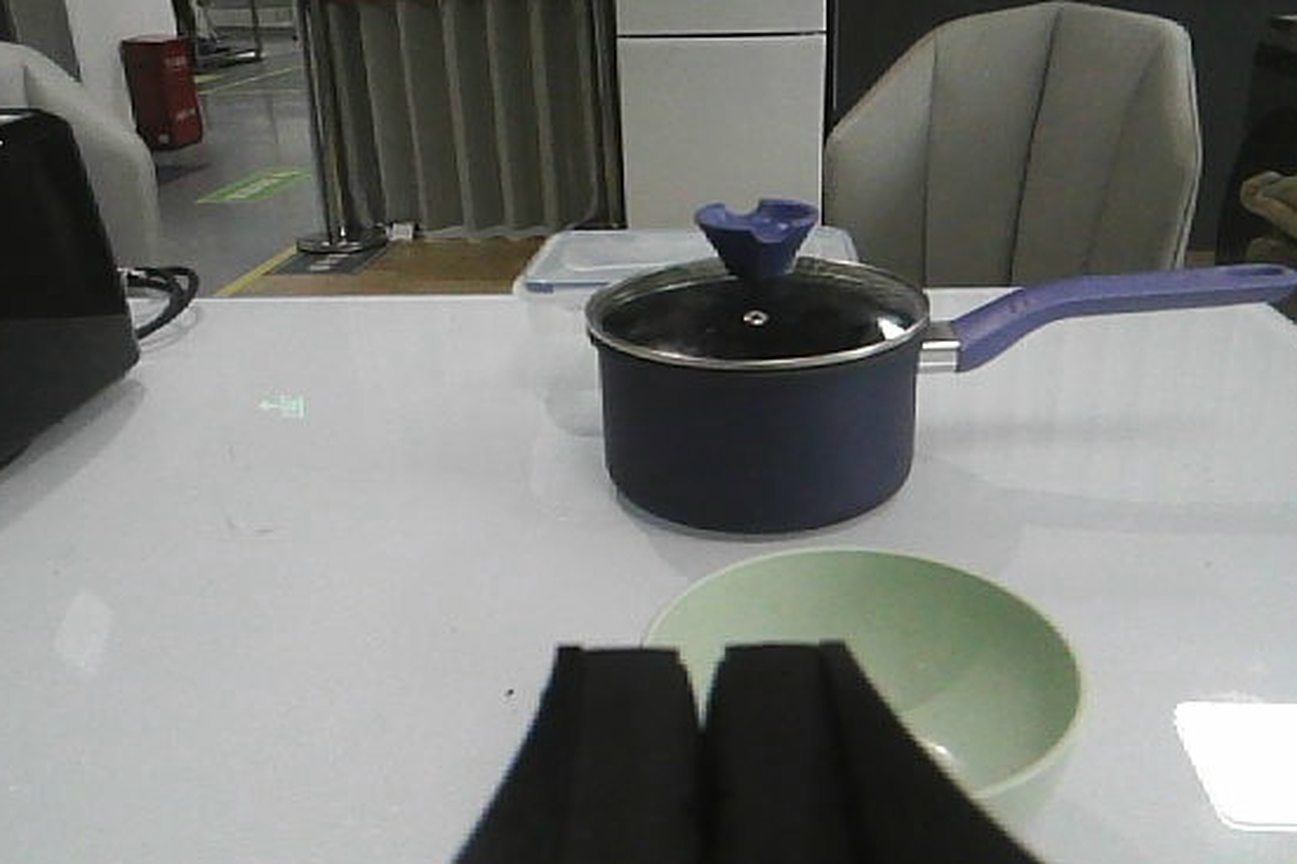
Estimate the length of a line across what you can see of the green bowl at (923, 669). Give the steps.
Real span ≈ 13.2 cm
Edges: (690, 590), (1076, 719)
Span in pixels = √((1076 − 690)² + (719 − 590)²) = 407 px
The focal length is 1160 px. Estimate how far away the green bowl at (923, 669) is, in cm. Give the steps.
Distance = focal length × real span / span in pixels = 1160 × 13.2 / 407 = 37.6 cm
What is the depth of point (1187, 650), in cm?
45.8
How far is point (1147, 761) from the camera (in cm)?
40.0
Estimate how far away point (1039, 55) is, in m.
1.570
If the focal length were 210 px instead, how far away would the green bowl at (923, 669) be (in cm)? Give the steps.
Distance = focal length × real span / span in pixels = 210 × 13.2 / 407 = 6.8 cm
